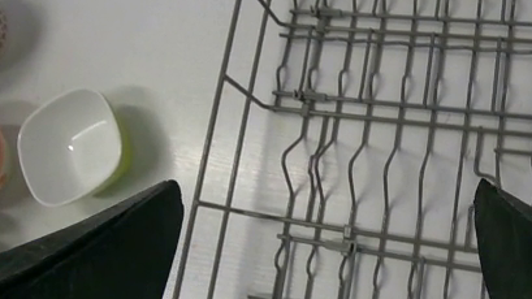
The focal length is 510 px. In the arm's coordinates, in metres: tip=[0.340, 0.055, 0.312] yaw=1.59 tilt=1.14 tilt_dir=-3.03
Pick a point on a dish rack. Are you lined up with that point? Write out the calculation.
Dish rack: pixel (438, 37)
Going straight down, the gripper lands at: (413, 242)
Offset right in the image ~ 0.029 m
Offset up in the image ~ 0.182 m
Image right, in the arm's axes = (cos(yaw), sin(yaw)) = (cos(1.59), sin(1.59)) = (-0.019, 1.000)
Image up, in the arm's axes = (-sin(yaw), cos(yaw)) = (-1.000, -0.019)
Move = offset right * image right + offset up * image up = 0.029 * (-0.019, 1.000) + 0.182 * (-1.000, -0.019) = (-0.183, 0.026) m
Target = tip + move = (0.340, 0.055) + (-0.183, 0.026) = (0.157, 0.081) m
Distance to move = sqrt((-0.183)**2 + 0.026**2) = 0.185 m
Lined up (within 0.02 m)? 0.185 >= 0.02, so no
